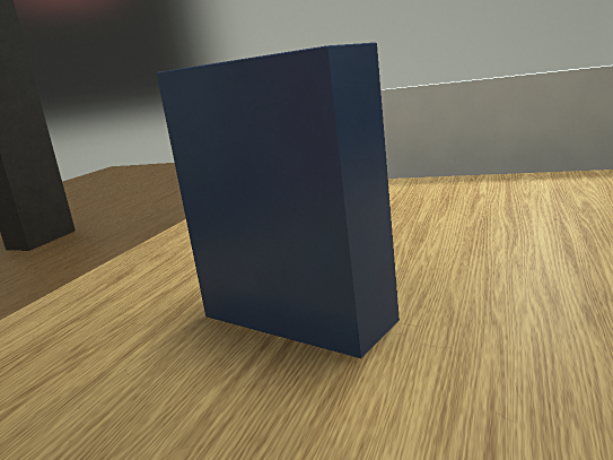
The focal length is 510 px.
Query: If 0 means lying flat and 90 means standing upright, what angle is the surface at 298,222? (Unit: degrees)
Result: 90°.
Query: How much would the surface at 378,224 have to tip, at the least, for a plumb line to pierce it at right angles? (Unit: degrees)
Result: 90°.
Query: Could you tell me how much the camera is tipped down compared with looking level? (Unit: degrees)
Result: 17°.
